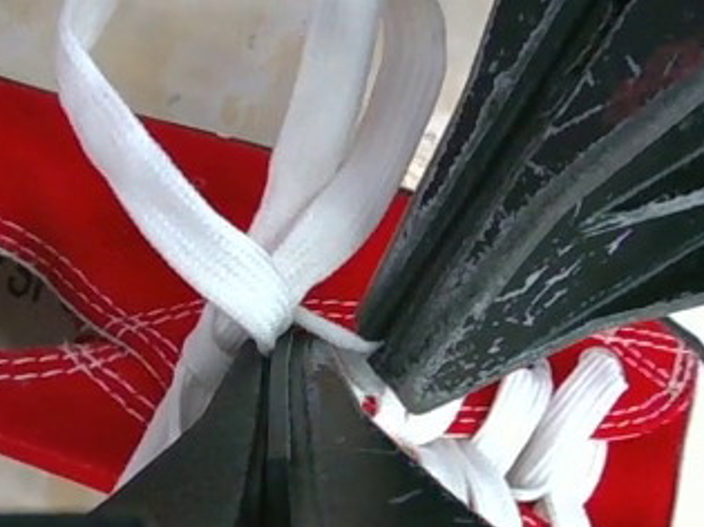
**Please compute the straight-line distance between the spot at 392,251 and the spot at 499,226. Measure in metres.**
About 0.019 metres, straight-line.

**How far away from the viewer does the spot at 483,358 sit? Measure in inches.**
5.2 inches.

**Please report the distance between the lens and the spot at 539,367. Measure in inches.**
Somewhere near 7.7 inches.

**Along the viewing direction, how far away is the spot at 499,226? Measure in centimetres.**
11.5 centimetres.

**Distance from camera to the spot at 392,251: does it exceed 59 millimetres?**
Yes.

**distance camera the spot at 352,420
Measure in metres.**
Looks like 0.103 metres.

